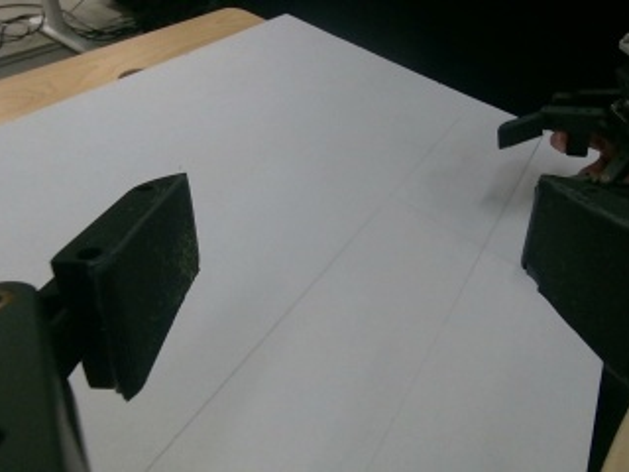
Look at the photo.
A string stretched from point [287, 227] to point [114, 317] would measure twenty-seven centimetres.
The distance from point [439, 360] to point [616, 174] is nineteen centimetres.
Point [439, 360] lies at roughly twenty-eight centimetres from the camera.
